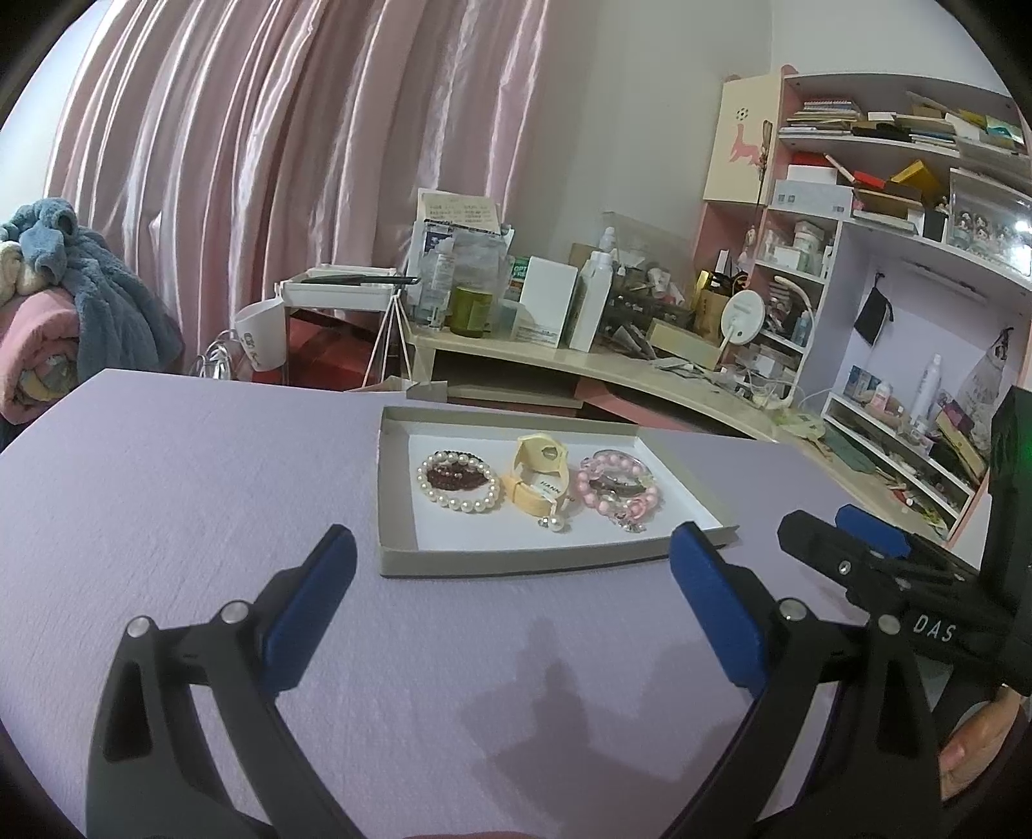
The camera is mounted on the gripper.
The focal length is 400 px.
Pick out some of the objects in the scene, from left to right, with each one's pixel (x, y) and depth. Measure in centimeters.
white mug: [260, 328]; 53.8 cm
white shallow box: [303, 290]; 59.0 cm
white shallow box: [417, 537]; 26.2 cm
white plastic bottle: [432, 310]; 74.4 cm
dark brown bracelet: [458, 472]; 33.5 cm
green glass jar: [470, 308]; 76.8 cm
white pearl bracelet: [487, 503]; 30.6 cm
yellow watch: [539, 454]; 36.2 cm
white box: [547, 290]; 83.5 cm
white box: [593, 291]; 86.0 cm
pink bead bracelet: [614, 483]; 37.4 cm
white box: [791, 259]; 86.5 cm

